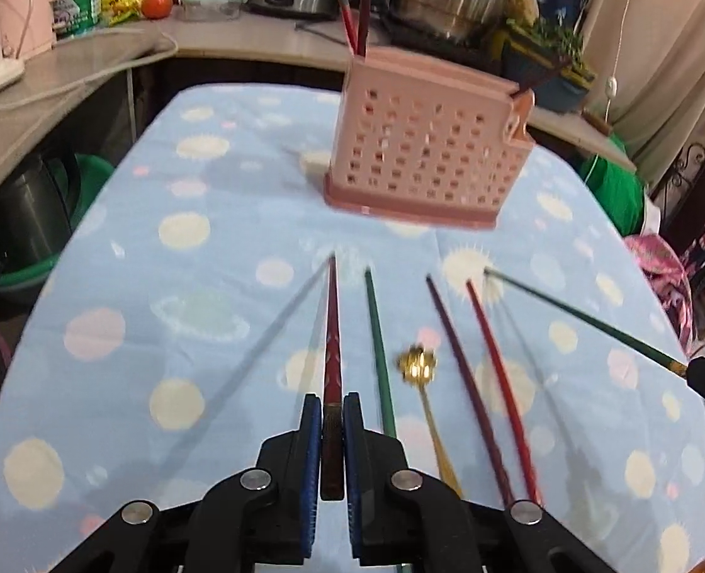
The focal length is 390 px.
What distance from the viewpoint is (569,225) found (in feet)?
1.488

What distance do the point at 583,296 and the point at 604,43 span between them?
1065 millimetres

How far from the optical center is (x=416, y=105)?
0.940ft

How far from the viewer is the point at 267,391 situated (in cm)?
23.2

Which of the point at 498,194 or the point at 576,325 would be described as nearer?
the point at 576,325

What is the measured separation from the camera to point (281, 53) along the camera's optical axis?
0.562 m

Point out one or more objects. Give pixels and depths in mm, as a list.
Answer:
- gold flower-bowled spoon (419, 368): 258 mm
- kitchen counter (230, 31): 622 mm
- pink perforated utensil basket (425, 163): 328 mm
- bright red chopstick (501, 374): 276 mm
- maroon chopstick (464, 373): 270 mm
- pale blue tablecloth (218, 298): 268 mm

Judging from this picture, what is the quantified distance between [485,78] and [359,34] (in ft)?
0.477

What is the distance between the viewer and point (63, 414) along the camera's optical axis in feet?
0.600

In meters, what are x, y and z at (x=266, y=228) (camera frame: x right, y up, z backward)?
(-0.074, 0.050, -0.326)

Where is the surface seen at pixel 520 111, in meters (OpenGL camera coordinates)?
(0.172, 0.179, -0.341)

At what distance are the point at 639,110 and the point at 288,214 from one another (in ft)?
4.630

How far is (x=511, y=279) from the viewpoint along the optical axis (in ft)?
1.145

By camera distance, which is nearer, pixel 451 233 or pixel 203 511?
pixel 203 511

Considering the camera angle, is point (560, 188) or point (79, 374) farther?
point (560, 188)

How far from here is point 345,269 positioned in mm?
313

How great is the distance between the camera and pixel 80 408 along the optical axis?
0.190 m

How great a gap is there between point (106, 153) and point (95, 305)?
1.867 feet
